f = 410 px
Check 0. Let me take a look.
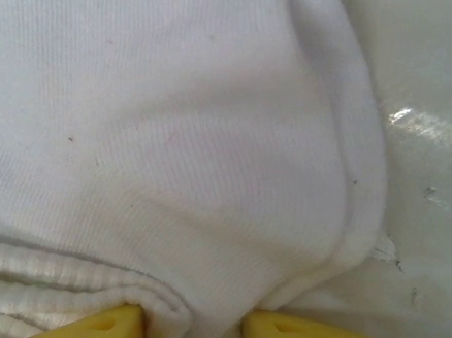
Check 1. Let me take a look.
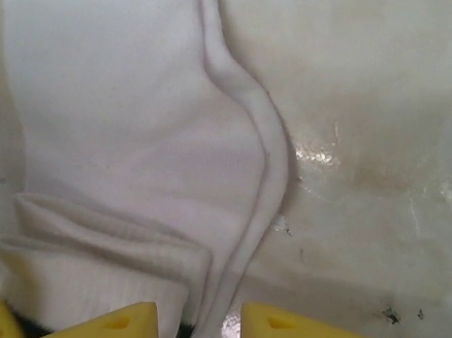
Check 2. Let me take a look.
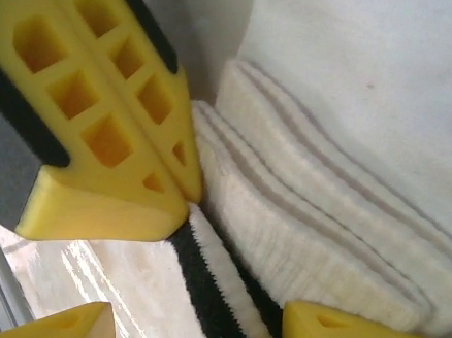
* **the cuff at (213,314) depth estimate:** 9 cm
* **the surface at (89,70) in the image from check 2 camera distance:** 8 cm
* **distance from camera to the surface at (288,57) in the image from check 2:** 10 cm
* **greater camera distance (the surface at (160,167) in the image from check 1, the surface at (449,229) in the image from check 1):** the surface at (160,167) in the image from check 1
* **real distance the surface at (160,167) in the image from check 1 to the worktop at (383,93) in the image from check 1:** 7 cm
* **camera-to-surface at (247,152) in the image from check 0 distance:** 8 cm
